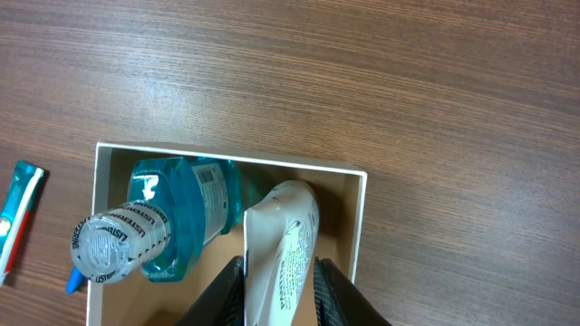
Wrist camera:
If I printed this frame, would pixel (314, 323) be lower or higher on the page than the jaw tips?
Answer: Pixel (314, 323) is lower in the frame.
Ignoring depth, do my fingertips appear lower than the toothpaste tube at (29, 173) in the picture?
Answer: Yes.
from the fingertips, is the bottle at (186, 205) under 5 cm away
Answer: No
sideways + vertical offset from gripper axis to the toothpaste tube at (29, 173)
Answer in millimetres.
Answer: To line the gripper up with the toothpaste tube at (29, 173) in its own frame, it should move 274 mm left and 67 mm down.
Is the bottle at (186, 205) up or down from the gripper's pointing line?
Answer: For pointing at the bottle at (186, 205), the required vertical shift in the gripper's frame is down.
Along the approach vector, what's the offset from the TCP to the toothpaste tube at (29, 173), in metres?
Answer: The axial distance from the jaws to the toothpaste tube at (29, 173) is 0.201 m.
